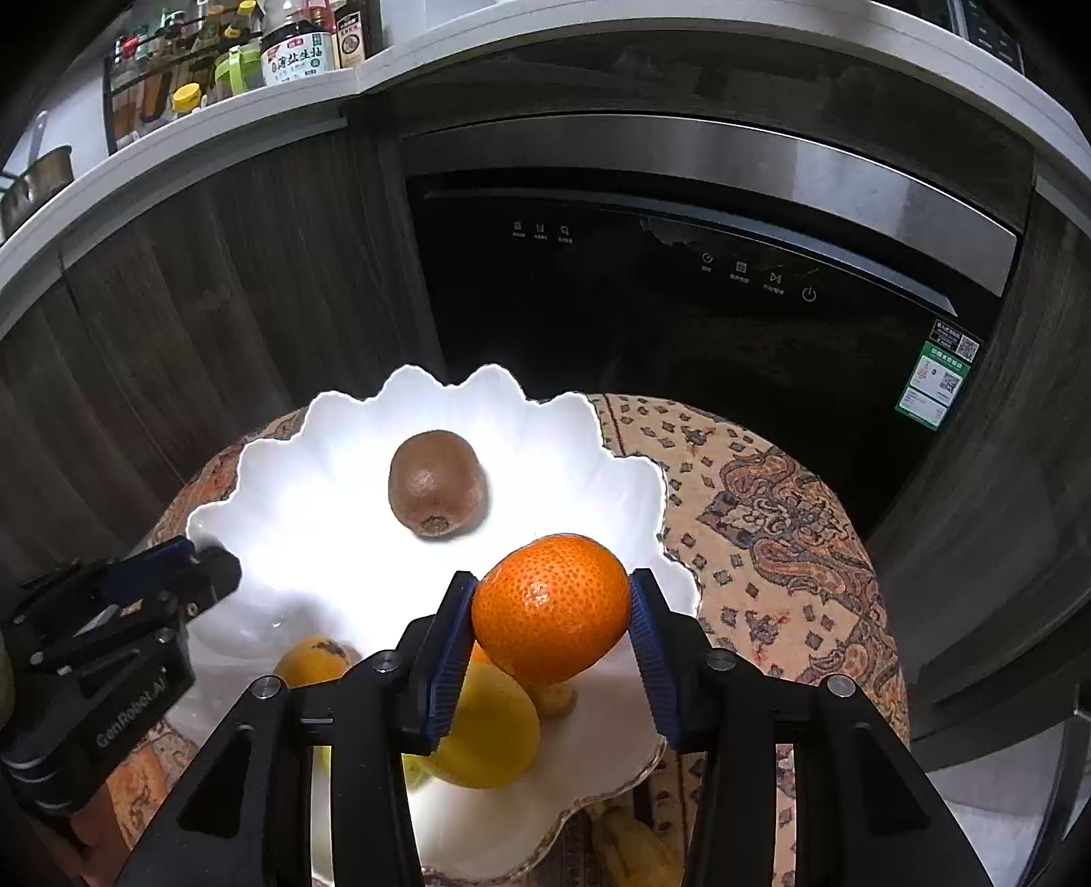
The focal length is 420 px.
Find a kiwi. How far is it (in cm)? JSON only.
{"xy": [436, 483], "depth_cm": 22.3}
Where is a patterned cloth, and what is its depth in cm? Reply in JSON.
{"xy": [763, 518], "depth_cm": 24.8}
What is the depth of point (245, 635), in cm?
18.9
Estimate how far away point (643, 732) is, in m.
0.123
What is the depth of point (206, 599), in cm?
11.6
